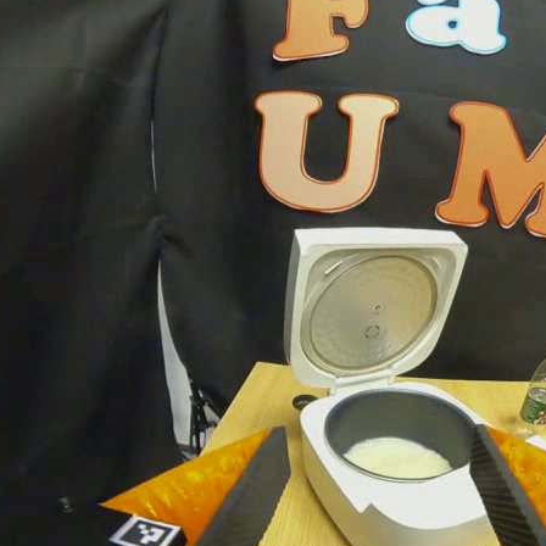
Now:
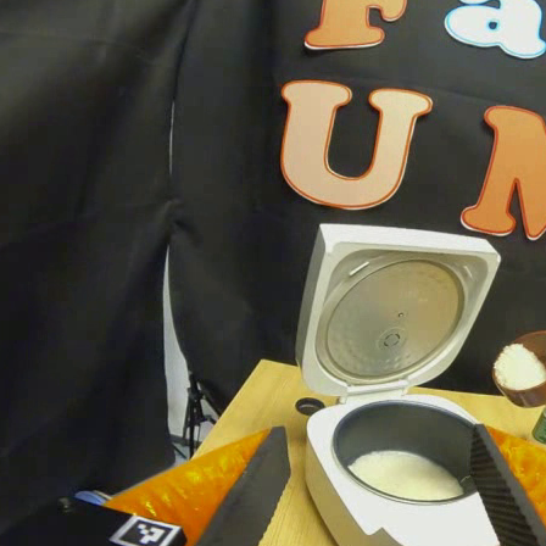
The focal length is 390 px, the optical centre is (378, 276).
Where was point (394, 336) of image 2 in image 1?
[374, 328]
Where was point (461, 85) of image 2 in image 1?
[425, 85]
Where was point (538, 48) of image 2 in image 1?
[498, 43]
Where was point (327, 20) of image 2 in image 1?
[293, 31]
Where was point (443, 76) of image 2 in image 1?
[407, 77]
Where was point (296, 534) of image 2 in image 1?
[299, 523]
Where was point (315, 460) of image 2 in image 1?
[311, 451]
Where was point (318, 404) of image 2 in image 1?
[311, 398]
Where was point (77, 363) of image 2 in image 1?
[82, 378]
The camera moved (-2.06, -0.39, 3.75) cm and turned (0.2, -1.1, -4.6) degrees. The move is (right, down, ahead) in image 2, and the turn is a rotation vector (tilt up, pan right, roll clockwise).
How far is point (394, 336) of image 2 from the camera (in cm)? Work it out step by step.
Same point in image 1: (374, 328)
Lens distortion: too large to triangulate
Estimated depth ≈ 47.8 cm
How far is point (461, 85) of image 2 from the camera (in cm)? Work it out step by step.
Same point in image 1: (425, 85)
Lens distortion: too large to triangulate
Estimated depth ≈ 73.2 cm
